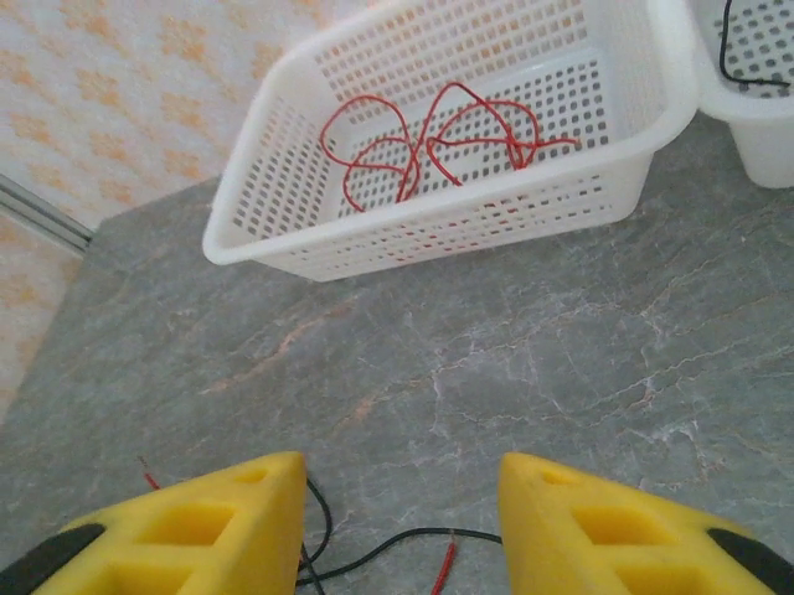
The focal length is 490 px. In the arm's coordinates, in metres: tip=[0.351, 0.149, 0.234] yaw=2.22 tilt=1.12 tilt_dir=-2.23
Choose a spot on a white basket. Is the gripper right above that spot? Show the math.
White basket: pixel (602, 68)
Spot straight below the gripper: (603, 568)
Gap right in the image ≈ 0.087 m
Gap up in the image ≈ 0.363 m
Image right, in the arm's axes = (cos(yaw), sin(yaw)) = (cos(2.22), sin(2.22)) = (-0.605, 0.797)
Image up, in the arm's axes = (-sin(yaw), cos(yaw)) = (-0.797, -0.605)
Move = gap right × image right + gap up × image up = 0.087 × (-0.605, 0.797) + 0.363 × (-0.797, -0.605) = (-0.342, -0.150) m
Goal = tip + move = (0.351, 0.149) + (-0.342, -0.150) = (0.009, -0.001) m
Length of the move = √((-0.342)² + (-0.150)²) = 0.373 m
Lined up (within 0.02 m)? 0.373 ≥ 0.02, so no
